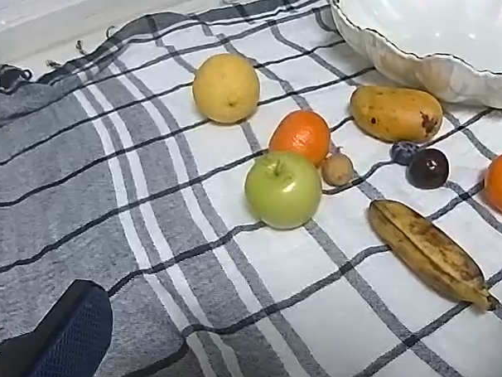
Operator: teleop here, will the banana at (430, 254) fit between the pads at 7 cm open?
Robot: yes
